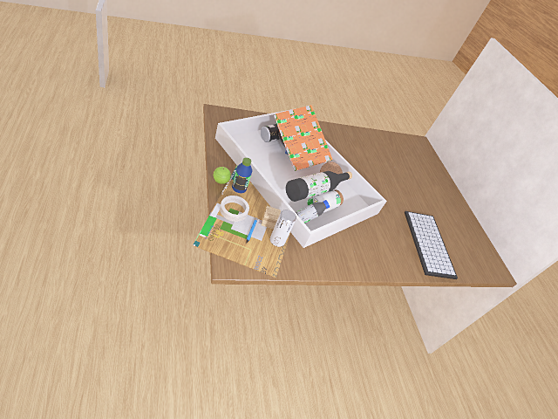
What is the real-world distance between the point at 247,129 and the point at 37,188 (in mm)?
1142

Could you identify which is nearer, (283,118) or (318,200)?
(318,200)

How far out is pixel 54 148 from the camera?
217.6 cm

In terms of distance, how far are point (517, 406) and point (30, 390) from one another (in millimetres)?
2119

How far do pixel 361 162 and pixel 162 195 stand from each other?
1094 mm

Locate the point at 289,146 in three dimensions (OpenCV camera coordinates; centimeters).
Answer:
(3.9, -24.7, 153.7)

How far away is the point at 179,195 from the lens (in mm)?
2202

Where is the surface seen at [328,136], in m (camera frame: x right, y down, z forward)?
(0.229, -0.339, 1.831)

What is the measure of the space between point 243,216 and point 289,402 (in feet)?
2.759

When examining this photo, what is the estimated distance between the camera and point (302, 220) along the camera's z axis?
4.448ft

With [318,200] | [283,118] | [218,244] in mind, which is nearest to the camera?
[218,244]

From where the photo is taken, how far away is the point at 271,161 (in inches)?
62.76

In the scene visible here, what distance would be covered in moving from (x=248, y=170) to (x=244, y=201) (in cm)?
10.7

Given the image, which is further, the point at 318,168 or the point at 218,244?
the point at 318,168

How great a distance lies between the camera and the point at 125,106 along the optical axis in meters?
2.579

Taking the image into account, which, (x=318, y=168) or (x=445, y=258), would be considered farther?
(x=318, y=168)

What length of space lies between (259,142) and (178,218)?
2.330 feet

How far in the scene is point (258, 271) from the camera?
4.011 feet

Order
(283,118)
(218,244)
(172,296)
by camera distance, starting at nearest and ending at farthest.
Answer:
1. (218,244)
2. (283,118)
3. (172,296)

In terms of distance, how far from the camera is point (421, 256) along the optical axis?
145.0cm

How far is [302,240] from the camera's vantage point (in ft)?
4.354

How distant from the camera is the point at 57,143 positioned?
7.245 feet

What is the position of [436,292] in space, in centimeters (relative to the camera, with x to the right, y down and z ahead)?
(77.3, 40.9, 193.4)
